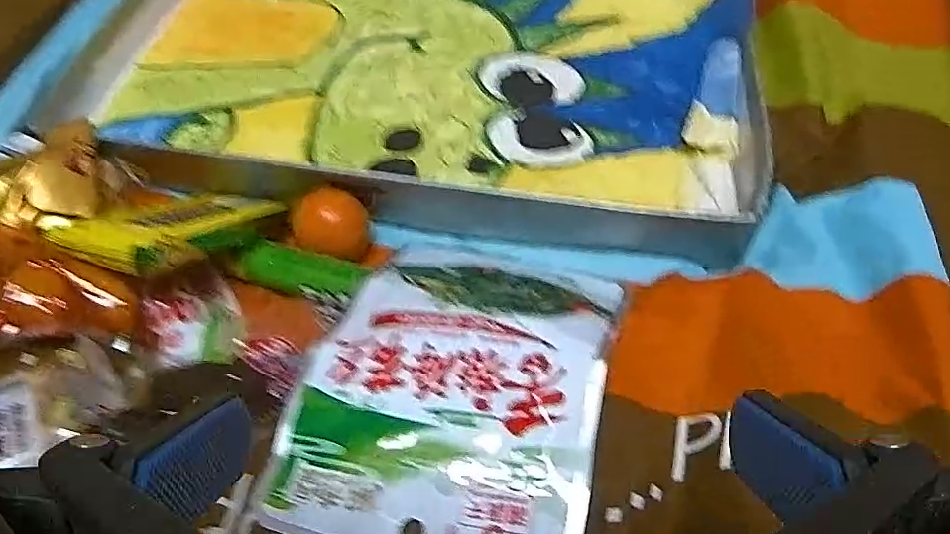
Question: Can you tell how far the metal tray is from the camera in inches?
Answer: 12 inches

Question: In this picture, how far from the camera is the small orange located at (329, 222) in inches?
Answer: 12 inches

